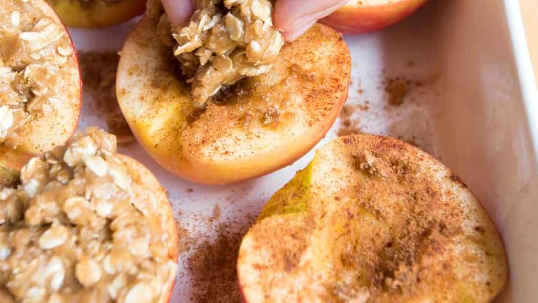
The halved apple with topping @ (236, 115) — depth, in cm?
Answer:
31.6 centimetres.
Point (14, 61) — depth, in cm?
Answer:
31.3 centimetres.
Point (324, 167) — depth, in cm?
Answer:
30.7 centimetres.
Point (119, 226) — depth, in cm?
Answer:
27.2 centimetres.
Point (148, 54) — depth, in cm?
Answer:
33.3 centimetres.
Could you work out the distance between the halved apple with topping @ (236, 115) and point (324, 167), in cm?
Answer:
3.3 centimetres.
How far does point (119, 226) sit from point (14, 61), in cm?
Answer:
7.2 centimetres.
